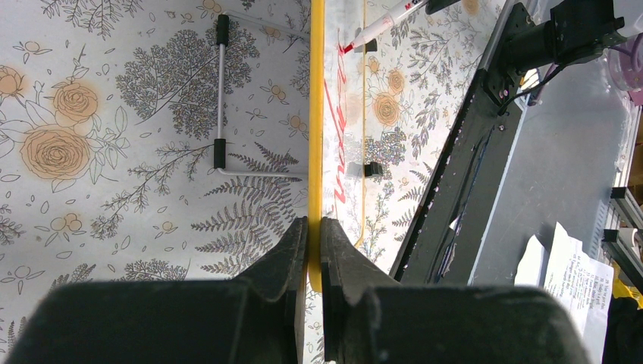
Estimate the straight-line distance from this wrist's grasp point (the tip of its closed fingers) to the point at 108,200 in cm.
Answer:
19.2

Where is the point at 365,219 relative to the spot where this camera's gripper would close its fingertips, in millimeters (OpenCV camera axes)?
(50, 20, 225)

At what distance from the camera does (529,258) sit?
0.547 meters

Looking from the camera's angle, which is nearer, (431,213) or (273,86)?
(273,86)

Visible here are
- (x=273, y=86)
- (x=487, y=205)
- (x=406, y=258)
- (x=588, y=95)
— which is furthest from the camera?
(x=588, y=95)

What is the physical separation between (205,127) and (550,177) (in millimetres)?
614

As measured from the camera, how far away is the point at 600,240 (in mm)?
704

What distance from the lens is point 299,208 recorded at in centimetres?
33.4

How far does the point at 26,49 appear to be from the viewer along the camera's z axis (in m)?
0.229

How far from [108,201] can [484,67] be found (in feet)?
1.744

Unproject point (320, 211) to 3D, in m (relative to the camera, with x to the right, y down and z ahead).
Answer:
(-0.001, 0.011, 0.142)

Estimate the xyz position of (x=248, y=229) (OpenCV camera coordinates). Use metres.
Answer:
(-0.070, 0.041, 0.305)

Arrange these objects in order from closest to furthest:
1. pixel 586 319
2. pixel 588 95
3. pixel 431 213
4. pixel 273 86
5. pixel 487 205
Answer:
1. pixel 273 86
2. pixel 431 213
3. pixel 487 205
4. pixel 586 319
5. pixel 588 95

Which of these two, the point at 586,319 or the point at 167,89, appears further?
the point at 586,319

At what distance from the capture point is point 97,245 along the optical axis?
24.5cm

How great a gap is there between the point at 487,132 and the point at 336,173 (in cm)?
40.6

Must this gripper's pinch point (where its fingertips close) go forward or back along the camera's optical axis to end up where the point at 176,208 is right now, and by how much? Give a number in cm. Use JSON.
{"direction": "forward", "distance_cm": 12.5}

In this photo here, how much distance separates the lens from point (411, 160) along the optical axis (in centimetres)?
42.0

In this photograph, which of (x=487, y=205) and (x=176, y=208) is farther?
(x=487, y=205)

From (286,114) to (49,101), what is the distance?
0.617 ft

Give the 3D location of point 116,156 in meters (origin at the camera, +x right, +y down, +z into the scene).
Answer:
(-0.162, -0.023, 0.253)

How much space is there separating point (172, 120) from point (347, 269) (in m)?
0.246

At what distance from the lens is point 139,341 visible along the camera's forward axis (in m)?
0.030

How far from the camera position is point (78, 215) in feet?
0.787

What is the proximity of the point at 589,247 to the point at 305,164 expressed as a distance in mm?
682

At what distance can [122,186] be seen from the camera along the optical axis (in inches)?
10.04

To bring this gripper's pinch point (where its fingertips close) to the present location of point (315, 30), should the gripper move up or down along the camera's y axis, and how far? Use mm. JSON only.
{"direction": "up", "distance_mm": 88}
